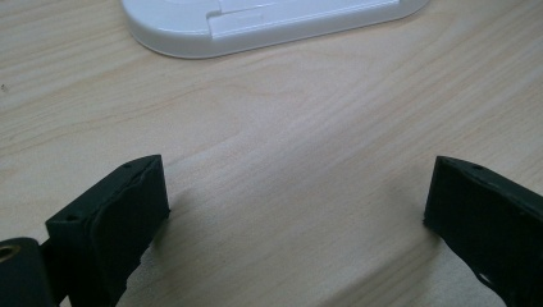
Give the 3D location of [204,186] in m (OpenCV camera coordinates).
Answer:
(-0.025, 0.012, 0.104)

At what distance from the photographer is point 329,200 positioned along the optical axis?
10.1cm

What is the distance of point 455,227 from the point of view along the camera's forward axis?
0.076 metres

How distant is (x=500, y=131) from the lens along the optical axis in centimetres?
11.4

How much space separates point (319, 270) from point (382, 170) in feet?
0.145

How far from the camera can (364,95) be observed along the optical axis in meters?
0.122

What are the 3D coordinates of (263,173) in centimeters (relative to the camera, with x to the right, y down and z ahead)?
(-0.3, 0.7, 10.6)

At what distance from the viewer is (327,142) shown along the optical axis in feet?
0.366

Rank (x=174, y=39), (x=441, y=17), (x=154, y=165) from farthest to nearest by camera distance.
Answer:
(x=441, y=17), (x=174, y=39), (x=154, y=165)

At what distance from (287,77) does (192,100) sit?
0.044 m

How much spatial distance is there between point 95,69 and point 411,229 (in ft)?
0.495

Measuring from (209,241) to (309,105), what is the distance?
68 millimetres

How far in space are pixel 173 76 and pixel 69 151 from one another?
5.3 cm

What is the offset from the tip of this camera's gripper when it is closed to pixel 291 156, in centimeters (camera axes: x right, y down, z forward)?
(-0.2, -0.6, -0.5)

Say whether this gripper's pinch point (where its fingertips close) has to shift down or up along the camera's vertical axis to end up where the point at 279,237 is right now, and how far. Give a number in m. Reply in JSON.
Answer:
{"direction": "down", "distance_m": 0.021}

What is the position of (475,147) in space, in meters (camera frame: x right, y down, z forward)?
(0.082, -0.002, 0.111)

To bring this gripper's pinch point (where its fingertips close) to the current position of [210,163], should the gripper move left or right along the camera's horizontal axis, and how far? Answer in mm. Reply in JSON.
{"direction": "left", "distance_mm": 33}

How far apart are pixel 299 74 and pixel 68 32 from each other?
120mm

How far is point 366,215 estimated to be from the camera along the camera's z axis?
98mm

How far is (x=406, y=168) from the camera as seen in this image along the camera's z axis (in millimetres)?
107

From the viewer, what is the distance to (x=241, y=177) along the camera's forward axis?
0.105 metres

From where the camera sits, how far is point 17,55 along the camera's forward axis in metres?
0.134

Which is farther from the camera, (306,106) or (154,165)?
(306,106)

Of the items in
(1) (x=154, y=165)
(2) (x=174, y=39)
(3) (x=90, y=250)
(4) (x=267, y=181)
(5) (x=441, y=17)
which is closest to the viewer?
(3) (x=90, y=250)

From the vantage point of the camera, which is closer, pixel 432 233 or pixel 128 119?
pixel 432 233

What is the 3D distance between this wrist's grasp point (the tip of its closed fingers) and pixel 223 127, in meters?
0.035

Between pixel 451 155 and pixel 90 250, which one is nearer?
pixel 90 250
